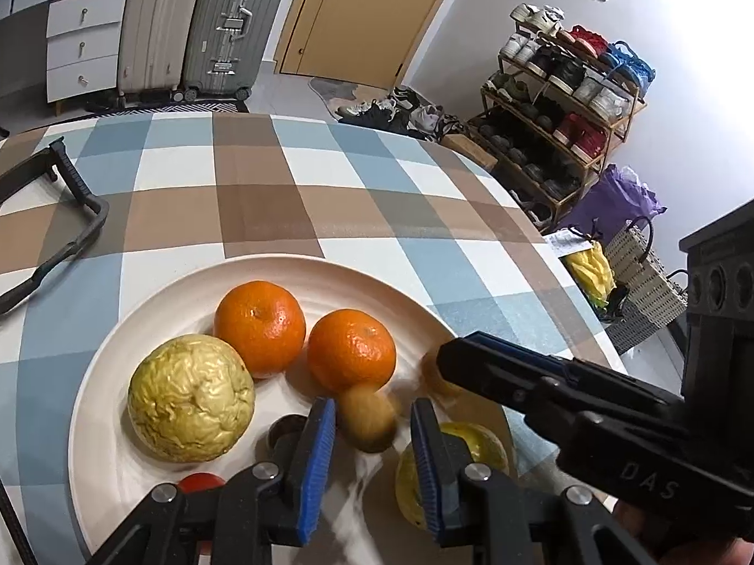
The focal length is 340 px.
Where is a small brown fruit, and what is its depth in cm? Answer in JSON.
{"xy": [366, 420], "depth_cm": 13.3}
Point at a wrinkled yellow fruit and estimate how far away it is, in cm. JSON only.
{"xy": [191, 397], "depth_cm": 10.9}
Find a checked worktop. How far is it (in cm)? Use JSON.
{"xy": [272, 192], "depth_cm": 27.3}
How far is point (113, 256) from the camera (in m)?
0.179
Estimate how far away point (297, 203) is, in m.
0.277
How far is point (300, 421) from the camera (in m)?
0.149
